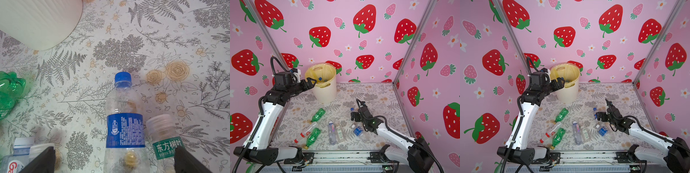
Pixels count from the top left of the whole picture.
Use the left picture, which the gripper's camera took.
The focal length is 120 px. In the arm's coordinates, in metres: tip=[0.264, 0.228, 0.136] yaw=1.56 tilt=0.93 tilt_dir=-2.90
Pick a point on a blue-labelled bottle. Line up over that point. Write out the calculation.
Blue-labelled bottle: pixel (124, 129)
Spot straight below the gripper: (131, 149)
Gap right in the picture ~ -0.007 m
Gap up in the picture ~ 0.023 m
Picture right, in the arm's axes = (cos(yaw), sin(yaw)) = (cos(1.56), sin(1.56)) = (0.011, 1.000)
Picture up, in the arm's axes = (-sin(yaw), cos(yaw)) = (-1.000, 0.011)
Move = gap right * picture right + gap up * picture up = -0.007 * (0.011, 1.000) + 0.023 * (-1.000, 0.011) = (-0.023, -0.007) m
New position = tip + move = (0.264, 0.228) + (-0.023, -0.007) = (0.241, 0.221) m
Length of the move = sqrt((-0.023)**2 + (-0.007)**2) = 0.024 m
Lined up before the move (within 0.02 m)? 0.024 >= 0.02, so no
